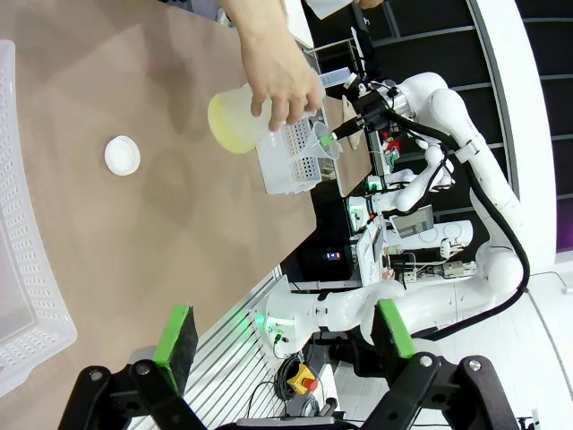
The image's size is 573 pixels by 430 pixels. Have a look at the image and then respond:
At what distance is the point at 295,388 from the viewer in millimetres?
951

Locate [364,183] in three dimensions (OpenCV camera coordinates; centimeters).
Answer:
(61.9, -29.2, 245.7)

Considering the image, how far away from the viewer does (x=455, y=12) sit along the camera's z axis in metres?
3.640

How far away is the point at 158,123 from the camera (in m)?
0.466

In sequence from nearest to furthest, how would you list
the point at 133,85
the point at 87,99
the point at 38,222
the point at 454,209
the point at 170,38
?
the point at 38,222
the point at 87,99
the point at 133,85
the point at 170,38
the point at 454,209

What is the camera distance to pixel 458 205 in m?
4.520

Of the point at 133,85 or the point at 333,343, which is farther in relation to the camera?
the point at 333,343

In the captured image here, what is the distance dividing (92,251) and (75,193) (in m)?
0.073

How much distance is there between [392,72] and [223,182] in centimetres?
468.4

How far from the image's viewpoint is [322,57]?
14.639 ft

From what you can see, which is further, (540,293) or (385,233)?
(540,293)

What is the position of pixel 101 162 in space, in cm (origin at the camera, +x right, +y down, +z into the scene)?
(-23.6, -7.5, 36.6)

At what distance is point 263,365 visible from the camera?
35.03 inches

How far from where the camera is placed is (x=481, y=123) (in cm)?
410.9

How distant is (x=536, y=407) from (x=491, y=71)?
169.00 inches

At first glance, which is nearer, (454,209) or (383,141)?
(383,141)

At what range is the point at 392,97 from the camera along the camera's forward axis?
2.346 ft

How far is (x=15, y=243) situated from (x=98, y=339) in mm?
158

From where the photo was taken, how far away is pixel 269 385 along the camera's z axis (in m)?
0.897

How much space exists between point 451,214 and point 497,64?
243.0 centimetres

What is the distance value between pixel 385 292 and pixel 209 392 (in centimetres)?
51.0

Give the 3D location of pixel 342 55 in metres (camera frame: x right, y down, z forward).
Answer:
(0.848, -2.451, 4.324)

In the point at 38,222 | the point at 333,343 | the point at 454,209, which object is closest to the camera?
the point at 38,222
